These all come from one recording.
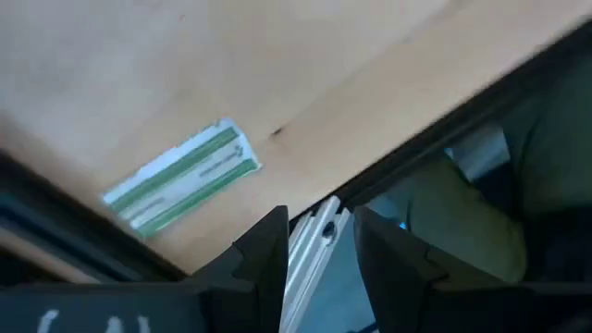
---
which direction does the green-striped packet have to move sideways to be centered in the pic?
Right.

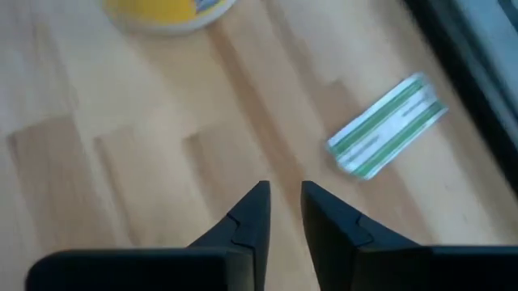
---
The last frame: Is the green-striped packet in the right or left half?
Right.

